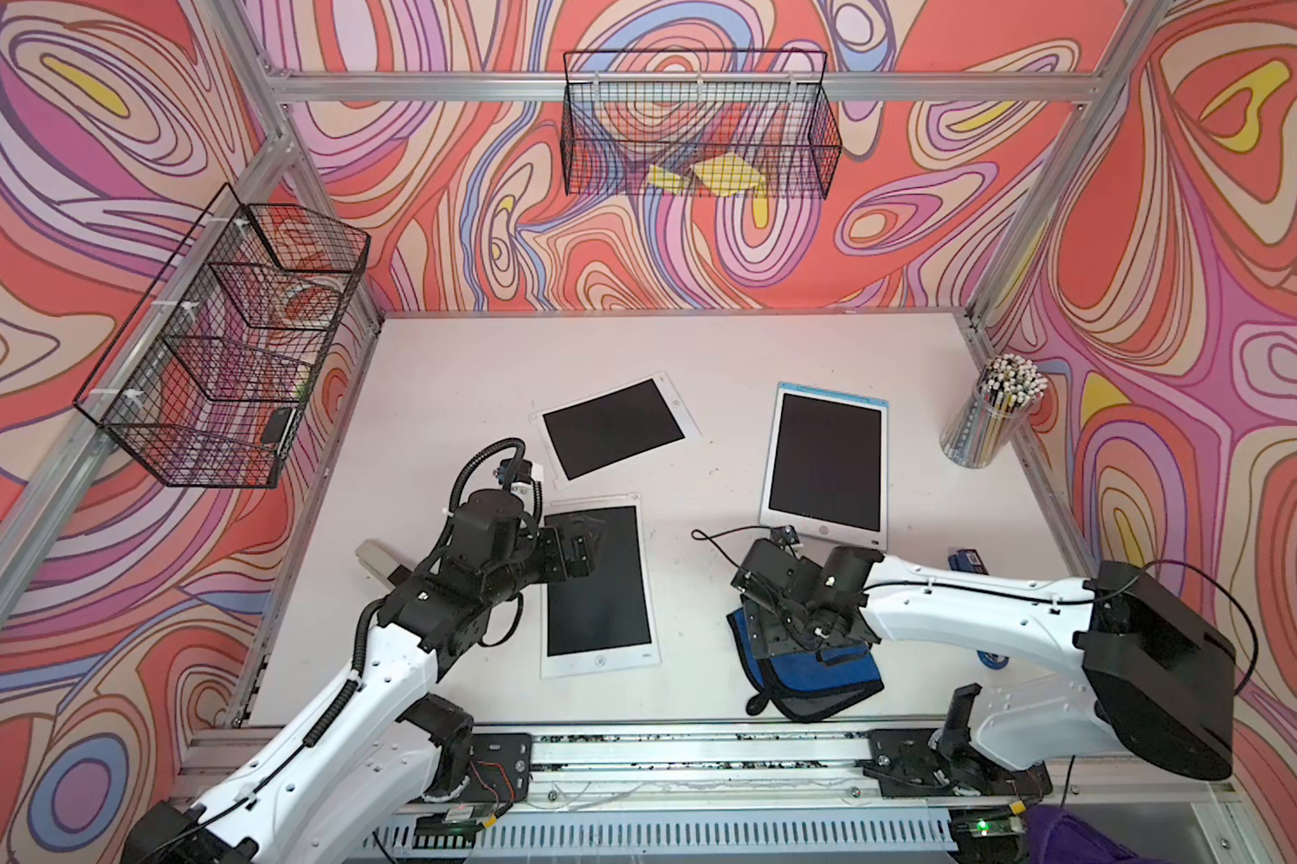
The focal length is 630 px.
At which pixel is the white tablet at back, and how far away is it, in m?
(625, 423), 1.073 m
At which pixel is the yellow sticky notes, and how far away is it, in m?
(725, 175), 0.930 m
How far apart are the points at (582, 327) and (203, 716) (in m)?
0.823
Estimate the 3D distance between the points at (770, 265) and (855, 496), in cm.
45.8
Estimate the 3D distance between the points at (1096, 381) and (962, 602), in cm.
61.6
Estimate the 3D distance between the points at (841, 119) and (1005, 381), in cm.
46.3
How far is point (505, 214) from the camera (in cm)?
110.5
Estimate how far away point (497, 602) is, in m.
0.662
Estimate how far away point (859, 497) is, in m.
0.975
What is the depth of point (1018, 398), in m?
0.880
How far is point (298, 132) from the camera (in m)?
0.970
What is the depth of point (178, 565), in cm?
76.5
